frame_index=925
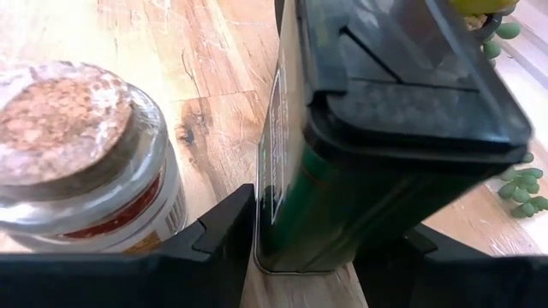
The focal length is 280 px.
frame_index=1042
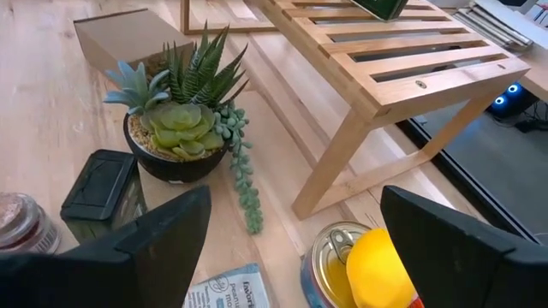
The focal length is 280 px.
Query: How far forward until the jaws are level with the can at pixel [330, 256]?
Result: Approximately 0.101 meters.
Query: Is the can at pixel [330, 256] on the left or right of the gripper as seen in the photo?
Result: Right.
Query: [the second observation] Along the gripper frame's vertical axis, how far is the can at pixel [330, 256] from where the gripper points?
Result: Down: 0.114 meters.
